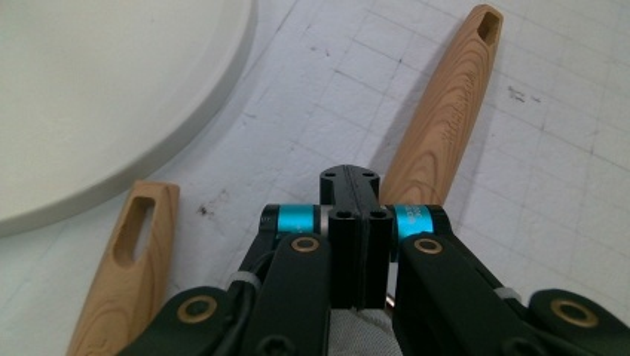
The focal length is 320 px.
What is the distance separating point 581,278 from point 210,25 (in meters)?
0.179

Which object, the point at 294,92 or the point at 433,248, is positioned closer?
the point at 433,248

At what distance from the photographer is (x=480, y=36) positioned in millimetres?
145

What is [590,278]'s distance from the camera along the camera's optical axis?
0.126 meters

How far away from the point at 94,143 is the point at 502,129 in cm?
16.3

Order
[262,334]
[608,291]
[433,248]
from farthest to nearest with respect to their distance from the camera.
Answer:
[608,291] > [433,248] > [262,334]

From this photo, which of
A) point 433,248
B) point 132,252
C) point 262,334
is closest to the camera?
point 262,334

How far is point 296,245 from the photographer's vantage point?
0.070 m

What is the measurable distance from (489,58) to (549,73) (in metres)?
0.042

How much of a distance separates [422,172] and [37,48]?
0.146 meters

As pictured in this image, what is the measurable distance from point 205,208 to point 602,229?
16.1cm

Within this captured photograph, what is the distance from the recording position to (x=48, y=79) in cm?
11.6

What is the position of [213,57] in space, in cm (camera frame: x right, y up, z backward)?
(-4.0, 4.7, -12.6)

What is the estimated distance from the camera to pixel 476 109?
0.128m

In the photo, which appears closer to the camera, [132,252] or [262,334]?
[262,334]

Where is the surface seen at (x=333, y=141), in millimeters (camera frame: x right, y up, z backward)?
(7, 15, -132)

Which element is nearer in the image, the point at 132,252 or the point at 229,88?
the point at 132,252

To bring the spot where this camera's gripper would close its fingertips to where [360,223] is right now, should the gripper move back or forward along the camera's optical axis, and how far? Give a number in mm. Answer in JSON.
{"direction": "back", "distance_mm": 37}

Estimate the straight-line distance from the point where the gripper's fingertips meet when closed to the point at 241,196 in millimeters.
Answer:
38

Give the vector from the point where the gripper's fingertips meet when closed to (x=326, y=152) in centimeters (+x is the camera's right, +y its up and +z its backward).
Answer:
(-0.5, 1.8, -1.7)

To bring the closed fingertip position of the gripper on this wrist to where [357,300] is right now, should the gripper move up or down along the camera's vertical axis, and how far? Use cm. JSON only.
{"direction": "down", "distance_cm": 2.3}

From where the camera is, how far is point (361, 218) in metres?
0.077

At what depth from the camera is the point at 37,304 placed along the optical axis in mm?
105

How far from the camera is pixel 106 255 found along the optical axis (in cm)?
9.9

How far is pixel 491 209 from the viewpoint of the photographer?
0.130m

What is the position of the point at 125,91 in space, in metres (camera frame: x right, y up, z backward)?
(-0.070, 0.032, -0.118)

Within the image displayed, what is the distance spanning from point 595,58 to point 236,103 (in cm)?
17.6
